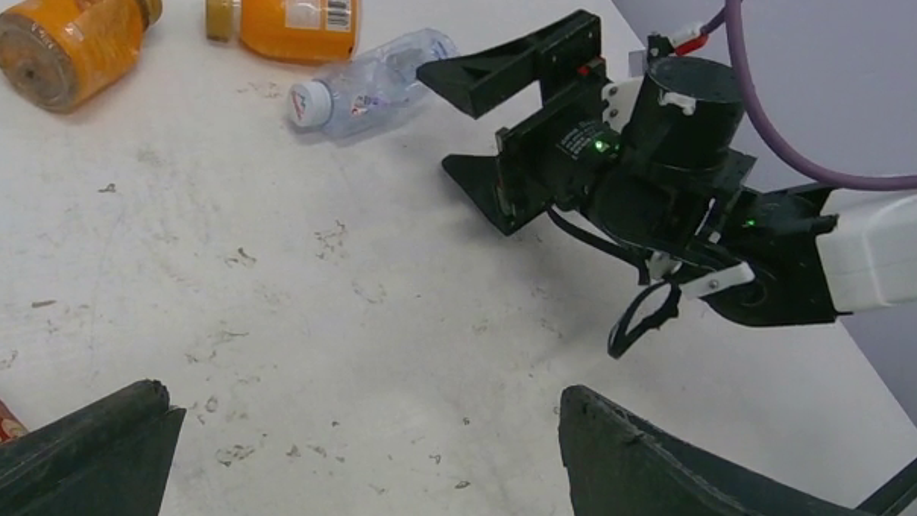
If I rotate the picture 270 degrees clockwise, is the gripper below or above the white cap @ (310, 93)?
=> Above.
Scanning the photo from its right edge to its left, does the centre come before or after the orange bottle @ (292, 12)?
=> Before.
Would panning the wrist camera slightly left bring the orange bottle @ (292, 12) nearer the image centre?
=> Yes.
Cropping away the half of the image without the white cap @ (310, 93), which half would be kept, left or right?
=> Left.
